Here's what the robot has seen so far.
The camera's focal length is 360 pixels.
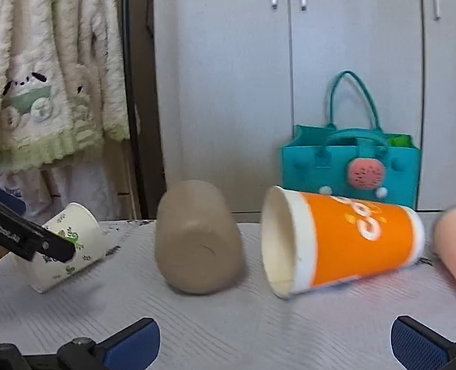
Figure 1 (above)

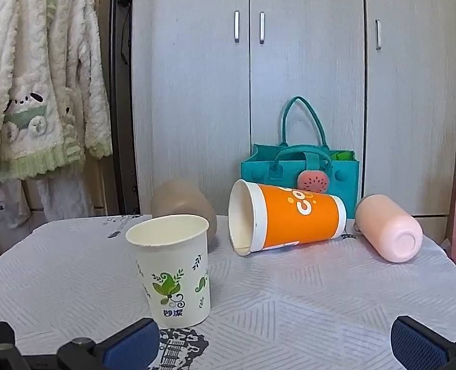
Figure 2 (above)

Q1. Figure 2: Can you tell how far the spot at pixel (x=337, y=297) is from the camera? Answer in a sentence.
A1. The range from the camera to the spot at pixel (x=337, y=297) is 12.7 inches.

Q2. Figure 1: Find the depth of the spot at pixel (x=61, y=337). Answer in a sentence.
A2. Measured from the camera, the spot at pixel (x=61, y=337) is 9.7 inches away.

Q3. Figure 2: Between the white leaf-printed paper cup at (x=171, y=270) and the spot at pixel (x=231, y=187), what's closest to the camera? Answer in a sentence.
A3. Between the white leaf-printed paper cup at (x=171, y=270) and the spot at pixel (x=231, y=187), the one closer to the camera is the white leaf-printed paper cup at (x=171, y=270).

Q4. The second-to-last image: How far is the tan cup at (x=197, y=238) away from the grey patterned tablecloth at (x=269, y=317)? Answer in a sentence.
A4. The grey patterned tablecloth at (x=269, y=317) lies at a distance from the tan cup at (x=197, y=238) of about 3.3 inches.

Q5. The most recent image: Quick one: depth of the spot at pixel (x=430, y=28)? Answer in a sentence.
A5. Looking through the camera, the spot at pixel (x=430, y=28) is about 39.1 inches away.

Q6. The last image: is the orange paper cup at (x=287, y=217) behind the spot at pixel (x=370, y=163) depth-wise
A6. No

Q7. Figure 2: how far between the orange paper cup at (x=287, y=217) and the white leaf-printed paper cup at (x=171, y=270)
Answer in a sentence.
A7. Going straight from the orange paper cup at (x=287, y=217) to the white leaf-printed paper cup at (x=171, y=270) covers 7.4 inches.

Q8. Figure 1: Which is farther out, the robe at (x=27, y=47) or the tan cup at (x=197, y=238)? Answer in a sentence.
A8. For the robe at (x=27, y=47) versus the tan cup at (x=197, y=238), the deeper object is the robe.

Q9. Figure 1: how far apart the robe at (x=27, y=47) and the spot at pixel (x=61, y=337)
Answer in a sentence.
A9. The spot at pixel (x=61, y=337) lies at a distance from the robe at (x=27, y=47) of about 24.7 inches.

